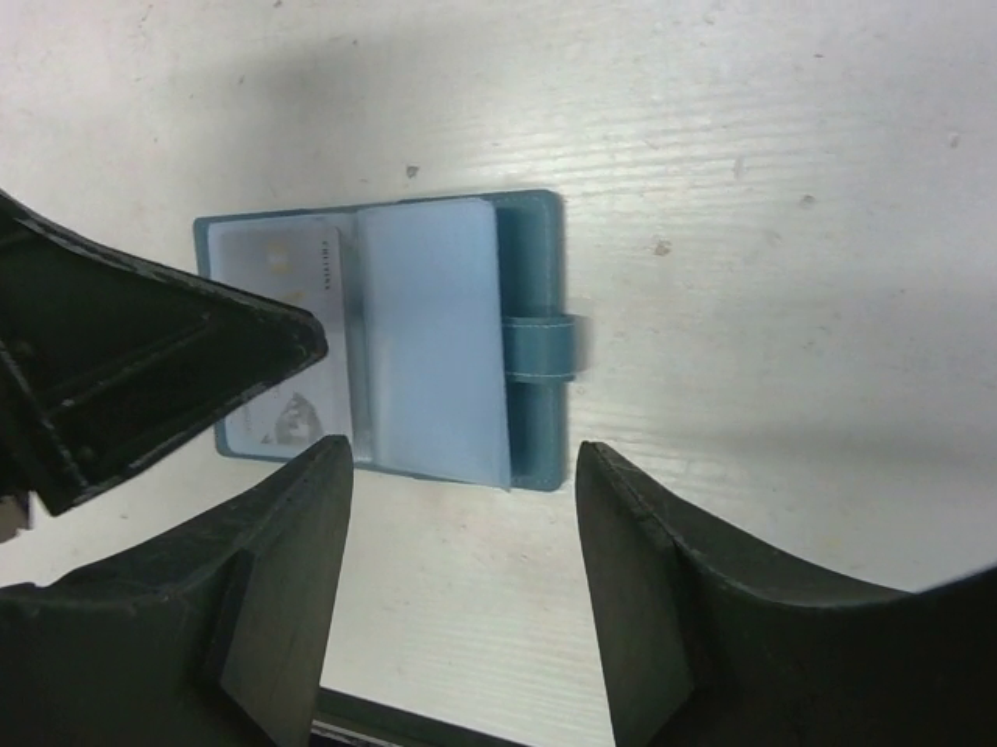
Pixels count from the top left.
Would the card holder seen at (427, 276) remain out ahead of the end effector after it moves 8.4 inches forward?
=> no
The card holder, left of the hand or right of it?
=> left
